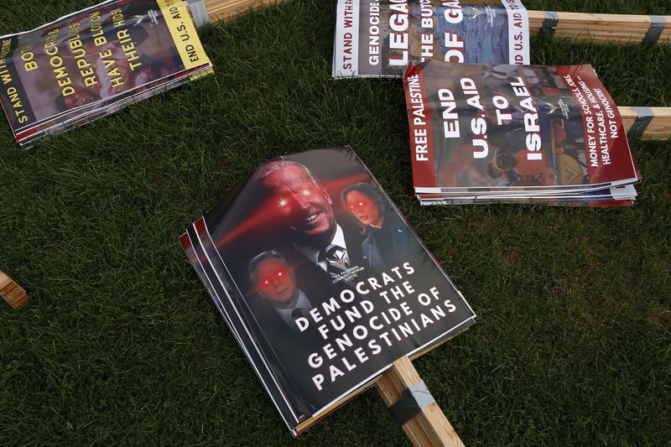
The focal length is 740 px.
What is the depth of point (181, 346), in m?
1.626
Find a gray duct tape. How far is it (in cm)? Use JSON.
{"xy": [411, 402], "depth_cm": 149.2}
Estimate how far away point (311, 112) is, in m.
1.916
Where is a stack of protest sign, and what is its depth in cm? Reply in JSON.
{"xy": [321, 280], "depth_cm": 162.9}
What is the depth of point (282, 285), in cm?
161.6
